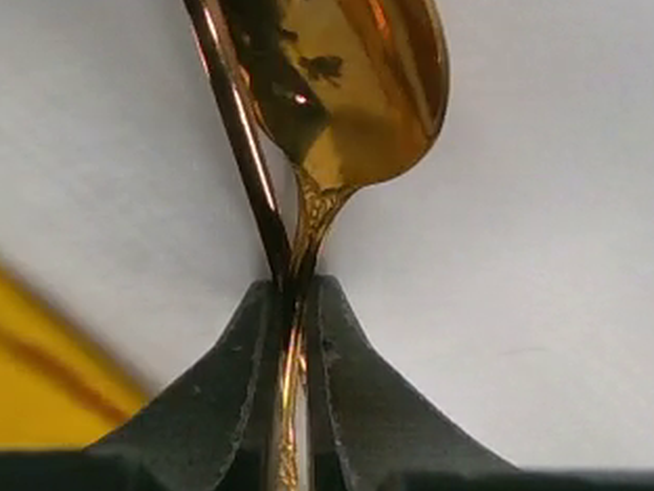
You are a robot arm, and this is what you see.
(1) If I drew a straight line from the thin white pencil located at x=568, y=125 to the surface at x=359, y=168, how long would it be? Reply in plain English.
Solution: I can't see the thin white pencil here.
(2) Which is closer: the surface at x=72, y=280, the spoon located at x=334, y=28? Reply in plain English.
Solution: Of the two, the surface at x=72, y=280 and the spoon located at x=334, y=28, the one nearest the camera is the spoon located at x=334, y=28.
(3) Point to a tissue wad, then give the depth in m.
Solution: I don't see the tissue wad anywhere in the frame.
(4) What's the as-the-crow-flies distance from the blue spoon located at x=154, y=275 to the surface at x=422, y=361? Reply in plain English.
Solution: I can't see the blue spoon here.
